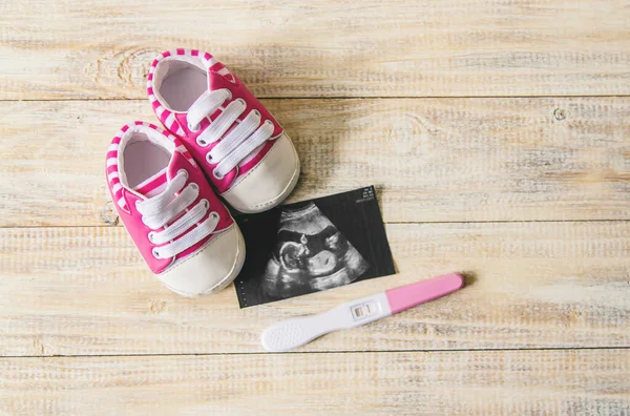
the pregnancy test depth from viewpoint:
54.9 cm
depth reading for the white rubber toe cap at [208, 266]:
53.2 cm
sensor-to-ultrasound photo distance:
55.6 cm
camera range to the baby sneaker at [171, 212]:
52.0 cm
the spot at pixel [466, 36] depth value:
57.6 cm
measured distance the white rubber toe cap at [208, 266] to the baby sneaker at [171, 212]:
4.0 cm
